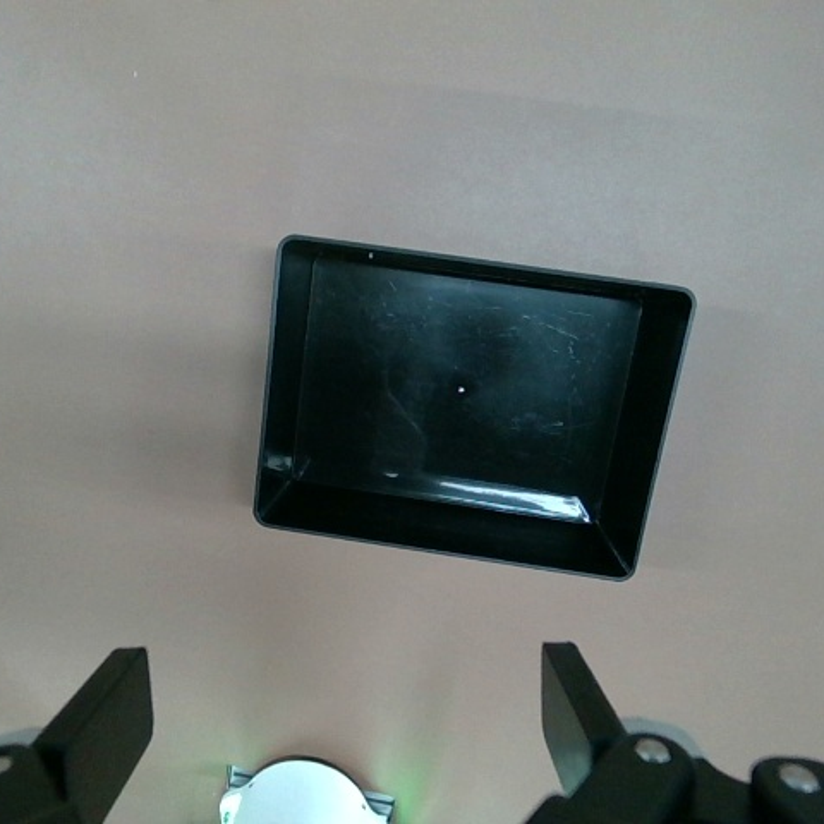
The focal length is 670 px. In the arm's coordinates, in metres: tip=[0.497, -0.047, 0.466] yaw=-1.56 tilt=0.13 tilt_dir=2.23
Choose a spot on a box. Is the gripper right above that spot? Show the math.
Box: pixel (476, 265)
Going straight down, the gripper lands at: (427, 380)
Error right in the picture ~ 0.043 m
Error up in the picture ~ 0.105 m
Picture right, in the arm's axes = (cos(yaw), sin(yaw)) = (cos(-1.56), sin(-1.56)) = (0.011, -1.000)
Picture up, in the arm's axes = (-sin(yaw), cos(yaw)) = (1.000, 0.011)
Move = error right * picture right + error up * picture up = 0.043 * (0.011, -1.000) + 0.105 * (1.000, 0.011) = (0.105, -0.042) m
Goal = tip + move = (0.497, -0.047) + (0.105, -0.042) = (0.602, -0.089) m
Distance to move = sqrt(0.105**2 + (-0.042)**2) = 0.113 m
Lined up (within 0.02 m)? 0.113 >= 0.02, so no
